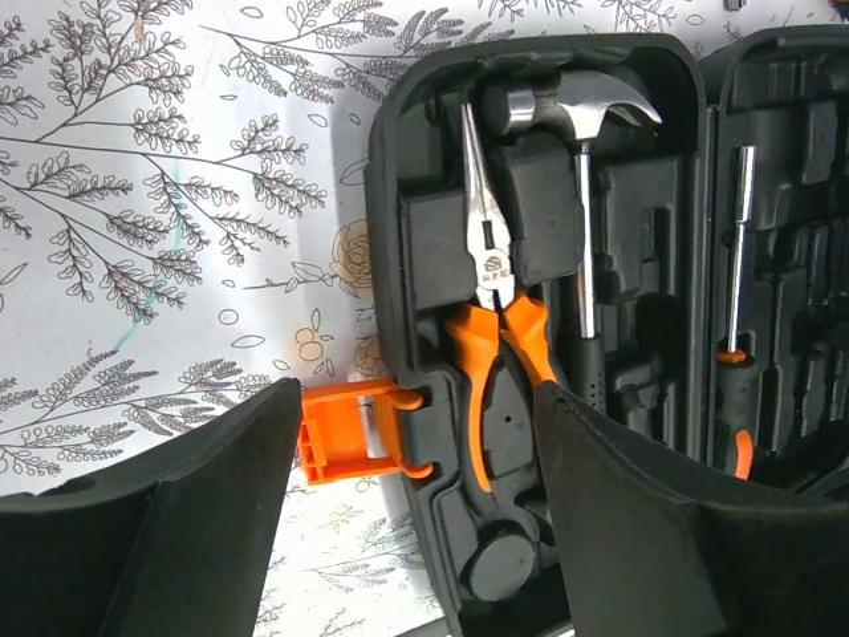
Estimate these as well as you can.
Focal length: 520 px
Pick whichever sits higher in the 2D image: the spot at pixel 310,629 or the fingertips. In the 2D image, the fingertips appear higher than the spot at pixel 310,629.
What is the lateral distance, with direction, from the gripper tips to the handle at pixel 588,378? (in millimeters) Measured sideways from the fingers, the position of the handle at pixel 588,378 is 75 millimeters right.
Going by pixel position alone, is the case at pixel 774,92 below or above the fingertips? The case at pixel 774,92 appears above the fingertips in the photo.
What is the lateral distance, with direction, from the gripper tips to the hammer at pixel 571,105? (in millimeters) Measured sideways from the fingers, the position of the hammer at pixel 571,105 is 57 millimeters right.
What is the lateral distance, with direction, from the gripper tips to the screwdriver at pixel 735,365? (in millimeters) Measured sideways from the fingers, the position of the screwdriver at pixel 735,365 is 162 millimeters right.
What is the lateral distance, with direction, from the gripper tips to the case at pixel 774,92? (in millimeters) Measured sideways from the fingers, the position of the case at pixel 774,92 is 178 millimeters right.
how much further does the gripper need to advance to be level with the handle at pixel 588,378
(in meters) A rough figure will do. The handle at pixel 588,378 lies ahead of the gripper tips, along the gripper axis, by 0.05 meters.
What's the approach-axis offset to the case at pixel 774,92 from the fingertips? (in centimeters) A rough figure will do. The along-axis distance from the fingertips to the case at pixel 774,92 works out to 17 centimeters.
